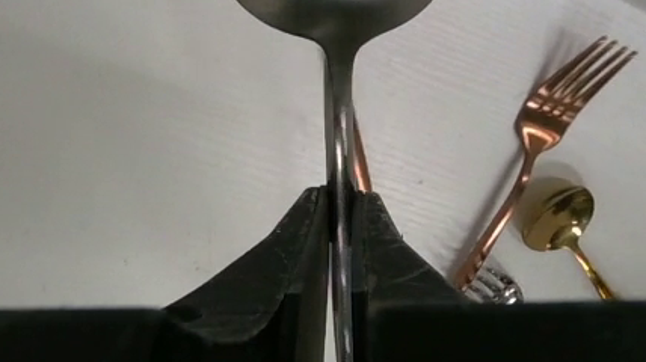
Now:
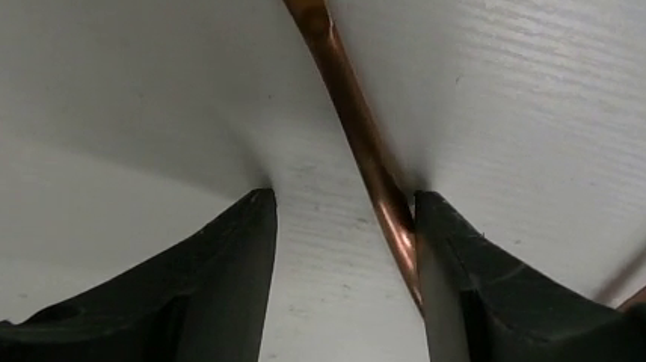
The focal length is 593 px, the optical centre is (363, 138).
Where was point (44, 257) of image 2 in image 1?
[108, 191]
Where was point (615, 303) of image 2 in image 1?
[482, 239]
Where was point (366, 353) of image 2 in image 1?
hidden
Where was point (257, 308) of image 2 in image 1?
on the gripper
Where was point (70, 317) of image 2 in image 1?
on the gripper
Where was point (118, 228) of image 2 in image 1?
[170, 164]
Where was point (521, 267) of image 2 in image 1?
on the gripper
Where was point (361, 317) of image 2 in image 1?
hidden
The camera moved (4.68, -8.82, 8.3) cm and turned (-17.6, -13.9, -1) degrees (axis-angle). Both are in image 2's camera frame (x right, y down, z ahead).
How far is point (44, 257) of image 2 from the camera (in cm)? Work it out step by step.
Match in image 1: (108, 191)
Lens distortion: small
With the camera's turn undone = (108, 191) rotated by (17.6, 13.9, 1) degrees = (263, 5)
Shift in y = 5 − 257 = -252 px
Pixels from centre = 5 − 138 = -133 px
Depth = (focal length × move down − pixels from centre × move ahead) ÷ shift = (593 × (-8.82) − (-133) × 8.3) ÷ (-252) = (-5230.26 − (-1103.9)) ÷ (-252) = -4126.36 ÷ (-252) = 16.4 cm
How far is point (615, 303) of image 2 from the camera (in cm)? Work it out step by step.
Match in image 1: (482, 239)
Lens distortion: small
With the camera's turn undone = (482, 239) rotated by (17.6, 13.9, 1) degrees = (642, 59)
Shift in y = 59 − 303 = -244 px
Pixels from centre = 59 − 138 = -79 px
Depth = (focal length × move down − pixels from centre × move ahead) ÷ shift = (593 × (-8.82) − (-79) × 8.3) ÷ (-244) = (-5230.26 − (-655.7)) ÷ (-244) = -4574.56 ÷ (-244) = 18.7 cm
